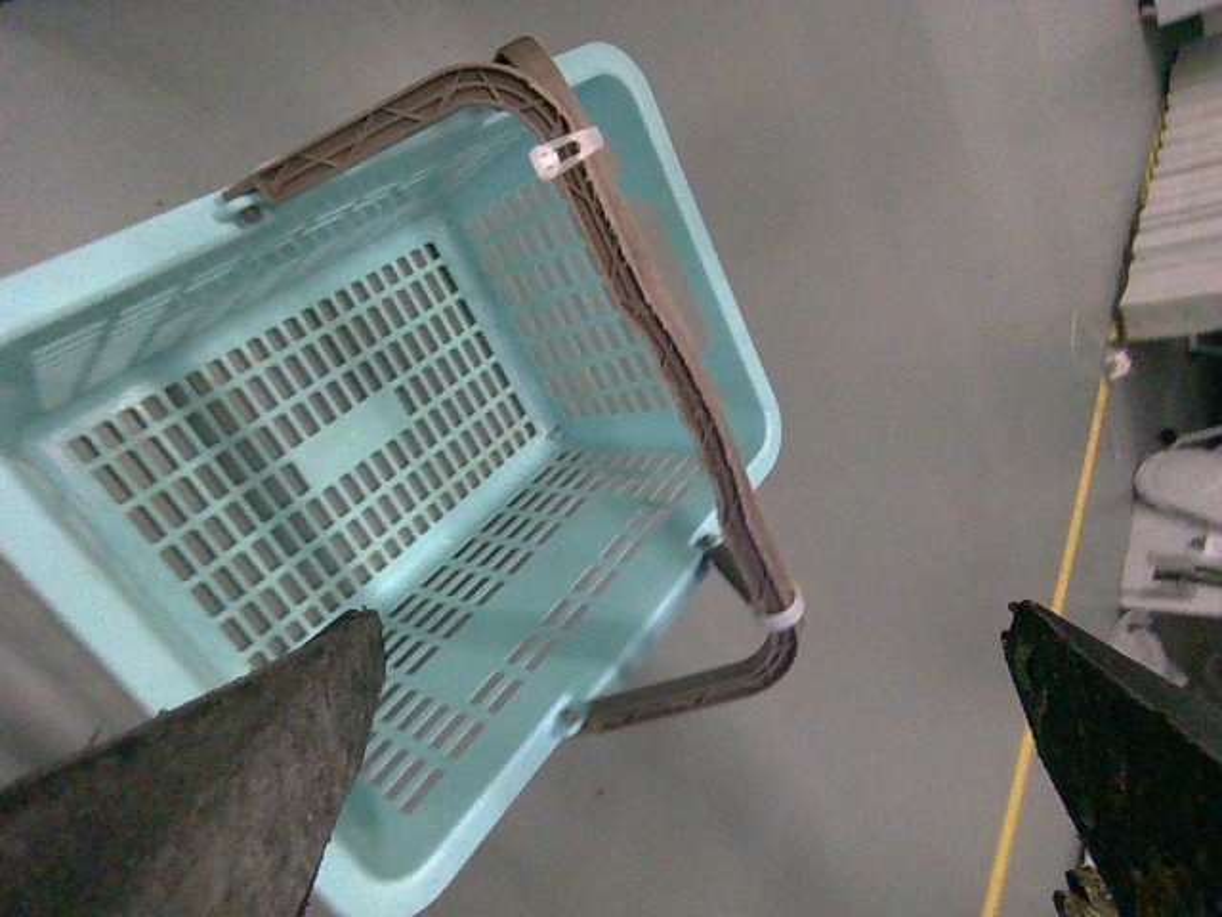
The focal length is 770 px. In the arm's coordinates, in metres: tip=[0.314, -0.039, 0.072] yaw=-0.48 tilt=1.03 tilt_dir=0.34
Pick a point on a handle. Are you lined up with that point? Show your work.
Handle: pixel (524, 85)
Spot straight below the gripper: (95, 582)
Offset right in the image ≈ 0.061 m
Offset up in the image ≈ 0.158 m
Image right, in the arm's axes = (cos(yaw), sin(yaw)) = (cos(-0.48), sin(-0.48)) = (0.887, -0.462)
Image up, in the arm's axes = (-sin(yaw), cos(yaw)) = (0.462, 0.887)
Move = offset right × image right + offset up × image up = 0.061 × (0.887, -0.462) + 0.158 × (0.462, 0.887) = (0.127, 0.112) m
New position = tip + move = (0.314, -0.039) + (0.127, 0.112) = (0.441, 0.073) m
Length of the move = √(0.127² + 0.112²) = 0.169 m
Lined up (within 0.02 m)? 0.169 ≥ 0.02, so no
